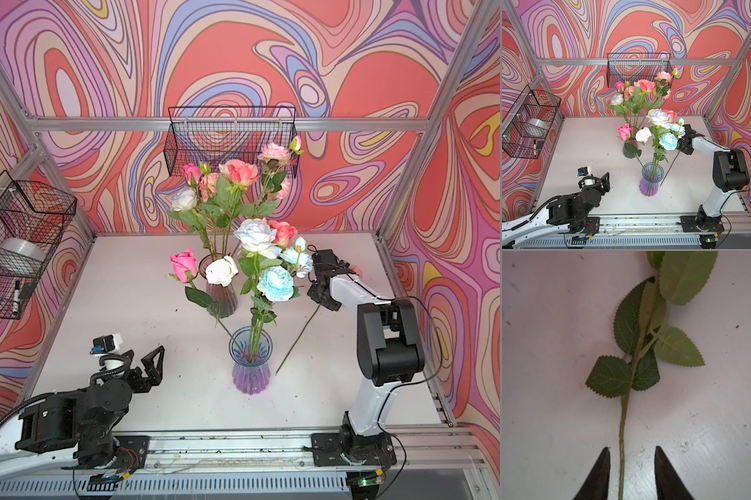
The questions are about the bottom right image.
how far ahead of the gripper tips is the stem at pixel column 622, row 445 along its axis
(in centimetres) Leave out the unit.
3.1
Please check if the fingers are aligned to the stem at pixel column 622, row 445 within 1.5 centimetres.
No.
